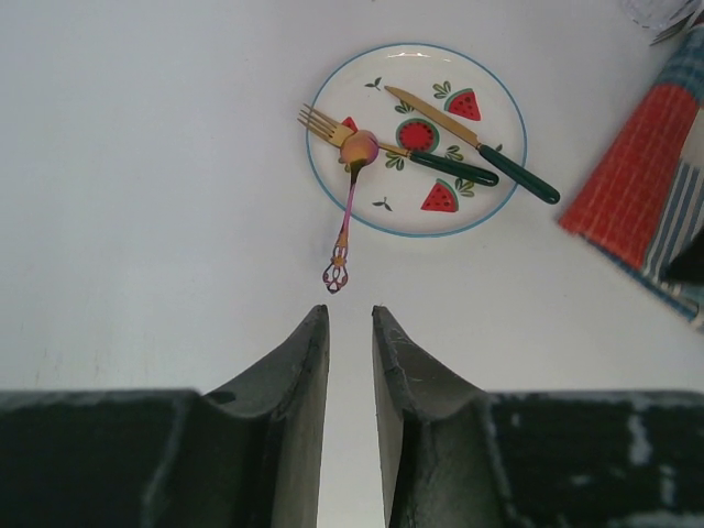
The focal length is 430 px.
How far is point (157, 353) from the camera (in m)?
0.36
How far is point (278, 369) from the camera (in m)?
0.09
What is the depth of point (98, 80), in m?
0.43
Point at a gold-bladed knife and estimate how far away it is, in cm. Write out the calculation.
Pixel: (509, 167)
Edges: (394, 87), (558, 201)
Size in the image = sqrt((558 - 394)^2 + (201 - 87)^2) = 200 px
Actual size: about 19.2 cm
Distance from the camera = focal length * actual size / size in the image = 430 * 19.2 / 200 = 41.3 cm
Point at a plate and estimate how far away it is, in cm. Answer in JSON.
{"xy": [394, 187], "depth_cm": 39.9}
